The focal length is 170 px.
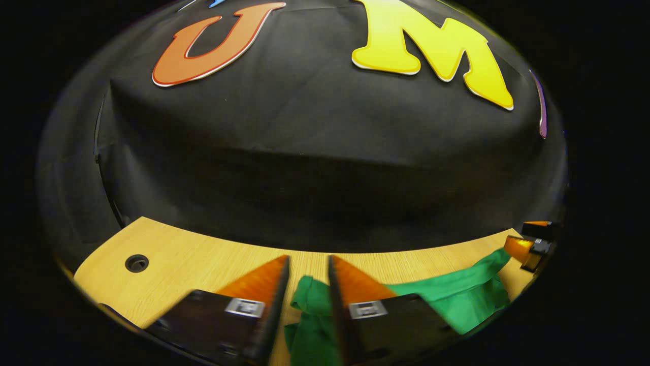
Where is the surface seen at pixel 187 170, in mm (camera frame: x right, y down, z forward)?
(-235, -30, 205)

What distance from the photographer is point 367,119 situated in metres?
0.175

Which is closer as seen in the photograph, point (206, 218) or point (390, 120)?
point (390, 120)

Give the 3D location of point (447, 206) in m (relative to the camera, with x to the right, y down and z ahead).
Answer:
(0.209, 0.040, 0.218)

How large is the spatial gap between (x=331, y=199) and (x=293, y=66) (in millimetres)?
208

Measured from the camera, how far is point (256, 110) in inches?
6.82

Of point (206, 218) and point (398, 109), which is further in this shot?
point (206, 218)

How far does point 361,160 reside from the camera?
7.71 inches

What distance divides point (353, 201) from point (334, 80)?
0.592 ft

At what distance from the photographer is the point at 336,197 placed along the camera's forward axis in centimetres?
22.0

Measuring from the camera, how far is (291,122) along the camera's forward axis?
180 millimetres

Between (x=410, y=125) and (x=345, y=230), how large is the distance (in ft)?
0.637

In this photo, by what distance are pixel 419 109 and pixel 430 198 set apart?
0.150 meters

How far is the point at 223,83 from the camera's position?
15.2cm

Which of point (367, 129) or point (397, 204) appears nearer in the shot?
point (367, 129)

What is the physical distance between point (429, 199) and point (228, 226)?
34.6 cm

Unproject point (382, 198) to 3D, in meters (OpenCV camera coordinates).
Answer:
(0.081, 0.021, 0.217)

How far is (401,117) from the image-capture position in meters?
0.170

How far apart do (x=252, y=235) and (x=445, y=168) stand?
340 millimetres

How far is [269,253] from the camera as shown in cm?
22.9

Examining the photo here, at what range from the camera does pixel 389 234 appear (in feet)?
0.791
